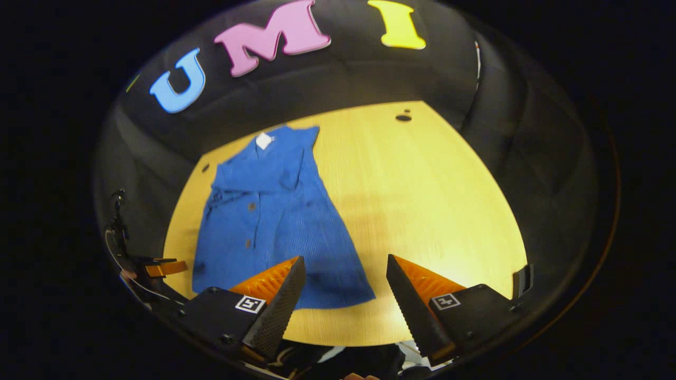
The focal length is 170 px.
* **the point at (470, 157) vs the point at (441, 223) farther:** the point at (470, 157)
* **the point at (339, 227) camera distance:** 0.29 meters
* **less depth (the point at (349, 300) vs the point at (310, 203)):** the point at (349, 300)
